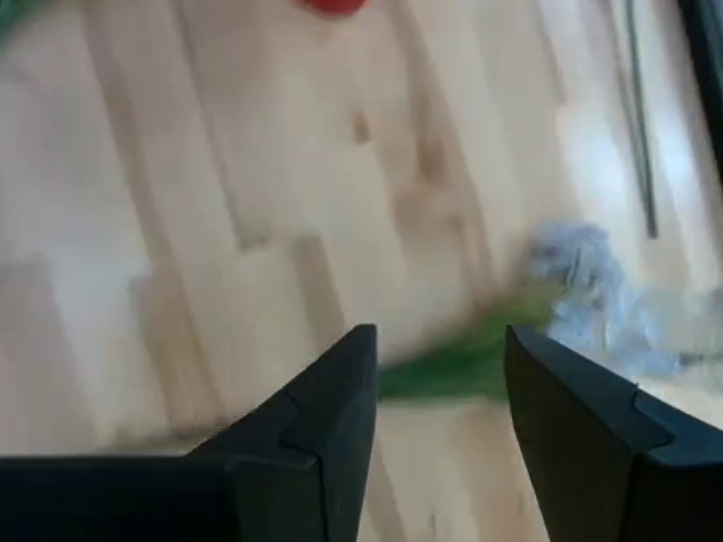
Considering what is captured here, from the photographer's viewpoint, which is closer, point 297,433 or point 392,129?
point 297,433

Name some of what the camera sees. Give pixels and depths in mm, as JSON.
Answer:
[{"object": "pale blue-white stem", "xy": [566, 324], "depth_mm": 297}]

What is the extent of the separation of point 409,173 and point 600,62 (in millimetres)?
171

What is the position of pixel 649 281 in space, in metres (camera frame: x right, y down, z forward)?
(0.206, 0.007, 0.351)

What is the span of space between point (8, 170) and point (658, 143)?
401mm

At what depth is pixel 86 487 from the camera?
0.114 ft

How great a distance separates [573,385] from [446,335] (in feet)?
0.773

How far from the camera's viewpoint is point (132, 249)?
0.266m

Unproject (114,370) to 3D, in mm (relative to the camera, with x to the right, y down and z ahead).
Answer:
(-119, 48, 261)

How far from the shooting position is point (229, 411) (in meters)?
0.275

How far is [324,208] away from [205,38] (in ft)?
0.359

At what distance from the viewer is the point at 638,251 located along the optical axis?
1.148ft

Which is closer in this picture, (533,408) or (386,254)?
(533,408)

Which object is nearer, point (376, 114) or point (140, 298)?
point (140, 298)

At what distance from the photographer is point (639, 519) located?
0.191 feet

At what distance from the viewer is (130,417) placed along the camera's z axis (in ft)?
0.861

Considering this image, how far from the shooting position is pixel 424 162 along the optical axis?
0.310 m

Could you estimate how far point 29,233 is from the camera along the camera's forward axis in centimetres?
25.4
